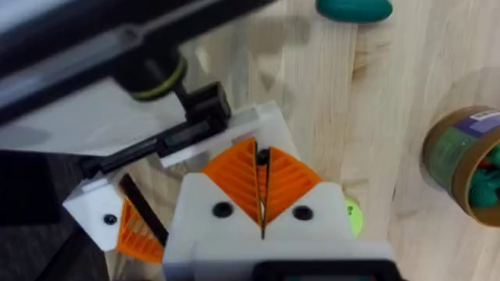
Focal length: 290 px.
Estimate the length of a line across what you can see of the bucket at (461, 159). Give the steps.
Real span: about 13.9 cm
Opposite edges: (460, 108), (460, 208)
Span in the image = 208 - 108 = 100 px
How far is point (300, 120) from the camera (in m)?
0.392
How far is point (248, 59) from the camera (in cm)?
35.9
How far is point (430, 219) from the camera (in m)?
0.471
